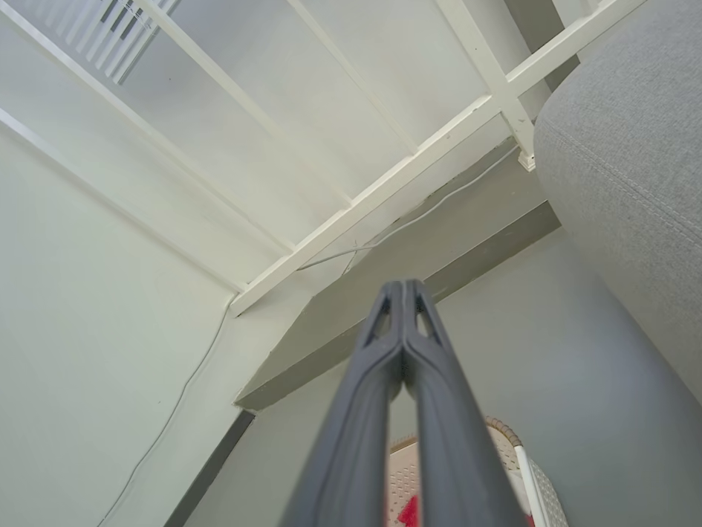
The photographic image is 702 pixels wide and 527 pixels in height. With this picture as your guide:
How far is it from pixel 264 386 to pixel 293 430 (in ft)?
0.511

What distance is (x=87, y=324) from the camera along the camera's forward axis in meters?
0.853

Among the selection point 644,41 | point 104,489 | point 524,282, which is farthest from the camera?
point 104,489

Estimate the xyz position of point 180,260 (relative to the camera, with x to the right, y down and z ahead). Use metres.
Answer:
(-0.416, -0.007, 0.939)

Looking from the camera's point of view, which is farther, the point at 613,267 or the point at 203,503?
the point at 203,503

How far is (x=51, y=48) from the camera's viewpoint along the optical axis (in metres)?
0.652

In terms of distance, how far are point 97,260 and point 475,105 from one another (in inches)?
34.48

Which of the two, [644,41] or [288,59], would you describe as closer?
[644,41]

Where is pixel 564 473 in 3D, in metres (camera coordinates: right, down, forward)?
(0.257, 0.254, 0.407)

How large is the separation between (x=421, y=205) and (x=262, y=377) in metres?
0.637

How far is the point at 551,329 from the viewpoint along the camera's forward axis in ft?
1.780

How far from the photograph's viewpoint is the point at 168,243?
0.901 meters

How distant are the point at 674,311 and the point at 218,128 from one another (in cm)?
98.1

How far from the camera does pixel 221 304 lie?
0.992 m

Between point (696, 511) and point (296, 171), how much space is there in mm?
978

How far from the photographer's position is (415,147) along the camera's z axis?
28.60 inches

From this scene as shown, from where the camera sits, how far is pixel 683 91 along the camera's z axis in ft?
0.717

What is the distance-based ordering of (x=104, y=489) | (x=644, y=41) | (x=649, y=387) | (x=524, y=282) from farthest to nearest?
(x=104, y=489) → (x=524, y=282) → (x=649, y=387) → (x=644, y=41)

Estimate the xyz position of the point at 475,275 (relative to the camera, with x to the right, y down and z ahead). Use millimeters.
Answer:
(261, 25, 734)

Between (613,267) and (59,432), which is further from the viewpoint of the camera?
(59,432)

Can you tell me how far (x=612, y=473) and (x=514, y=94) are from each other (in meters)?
0.622

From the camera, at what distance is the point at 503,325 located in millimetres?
619

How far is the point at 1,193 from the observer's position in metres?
0.766
